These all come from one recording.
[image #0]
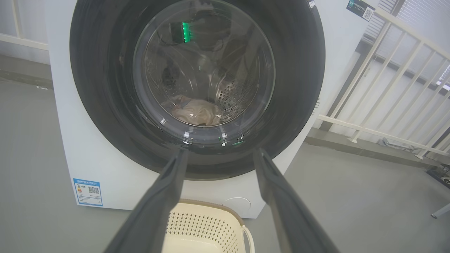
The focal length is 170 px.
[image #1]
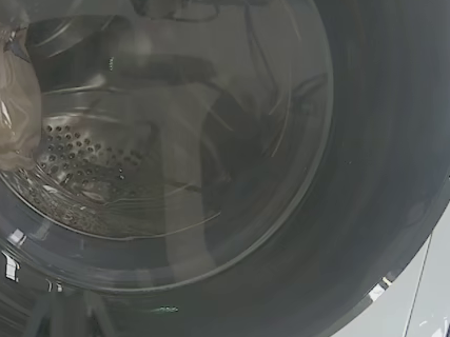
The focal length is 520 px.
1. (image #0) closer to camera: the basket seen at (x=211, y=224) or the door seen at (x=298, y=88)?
door
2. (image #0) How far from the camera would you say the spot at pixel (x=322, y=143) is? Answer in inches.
58.2
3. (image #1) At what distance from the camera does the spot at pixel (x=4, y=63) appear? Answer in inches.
14.8
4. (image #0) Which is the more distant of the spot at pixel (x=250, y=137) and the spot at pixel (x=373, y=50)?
spot at pixel (x=373, y=50)
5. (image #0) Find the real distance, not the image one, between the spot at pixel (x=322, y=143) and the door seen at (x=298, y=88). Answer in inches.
52.2
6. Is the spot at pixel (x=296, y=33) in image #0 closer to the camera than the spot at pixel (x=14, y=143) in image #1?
yes
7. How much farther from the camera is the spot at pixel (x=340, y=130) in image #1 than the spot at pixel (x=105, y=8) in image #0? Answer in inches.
6.0
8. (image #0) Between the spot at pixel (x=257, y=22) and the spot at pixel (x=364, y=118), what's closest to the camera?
spot at pixel (x=257, y=22)
